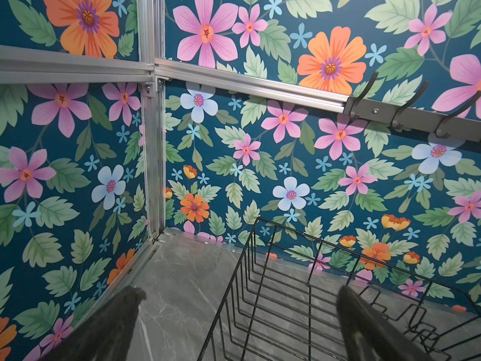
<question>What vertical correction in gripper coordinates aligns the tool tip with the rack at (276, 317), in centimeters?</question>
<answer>Move 33.6 centimeters down.</answer>
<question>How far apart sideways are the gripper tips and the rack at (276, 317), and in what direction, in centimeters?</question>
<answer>That's 8.4 centimeters to the right.</answer>
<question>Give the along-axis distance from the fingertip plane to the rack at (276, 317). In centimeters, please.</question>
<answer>Roughly 19.5 centimeters.</answer>
